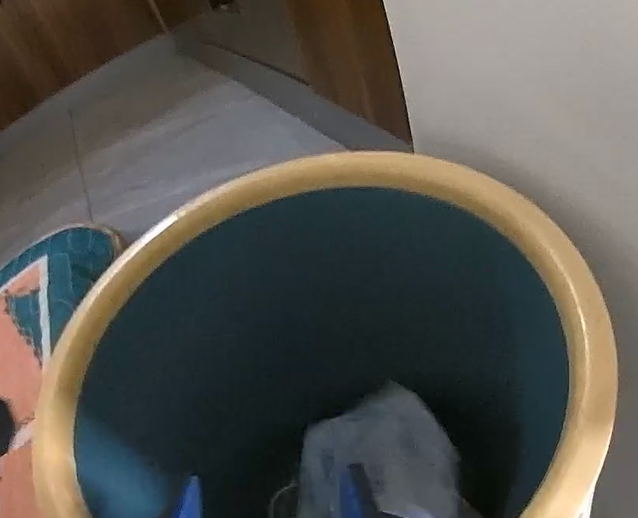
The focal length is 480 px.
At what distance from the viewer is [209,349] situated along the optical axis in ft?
0.987

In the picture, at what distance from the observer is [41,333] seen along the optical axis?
0.922ft

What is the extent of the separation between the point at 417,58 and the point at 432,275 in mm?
136

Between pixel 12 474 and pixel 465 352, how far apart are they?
0.285 meters

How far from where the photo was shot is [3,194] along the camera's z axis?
1.175m

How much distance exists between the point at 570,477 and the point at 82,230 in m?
0.401

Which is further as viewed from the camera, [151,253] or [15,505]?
[151,253]

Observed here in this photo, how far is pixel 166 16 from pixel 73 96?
16.45 inches

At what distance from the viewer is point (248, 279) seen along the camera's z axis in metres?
0.301

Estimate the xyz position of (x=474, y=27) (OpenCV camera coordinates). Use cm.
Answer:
(7.9, -12.1, 21.7)

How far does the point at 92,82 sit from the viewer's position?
1.472 meters

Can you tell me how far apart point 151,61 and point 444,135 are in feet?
5.030

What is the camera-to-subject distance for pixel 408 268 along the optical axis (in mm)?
288

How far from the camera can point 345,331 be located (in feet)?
1.103

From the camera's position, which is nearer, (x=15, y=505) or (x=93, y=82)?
(x=15, y=505)

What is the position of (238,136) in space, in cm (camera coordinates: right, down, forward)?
(-15.3, -24.5, 92.8)

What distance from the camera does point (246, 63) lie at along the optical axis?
0.997m

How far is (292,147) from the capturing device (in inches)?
32.88

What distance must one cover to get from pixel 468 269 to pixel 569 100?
10.7cm

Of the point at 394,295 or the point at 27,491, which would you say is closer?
the point at 27,491

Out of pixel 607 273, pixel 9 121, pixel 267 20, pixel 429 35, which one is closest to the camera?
pixel 607 273

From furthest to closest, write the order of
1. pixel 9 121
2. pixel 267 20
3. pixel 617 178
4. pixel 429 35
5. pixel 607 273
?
pixel 9 121, pixel 267 20, pixel 429 35, pixel 607 273, pixel 617 178

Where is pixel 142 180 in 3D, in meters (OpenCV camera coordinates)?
(-0.346, -0.169, 0.919)
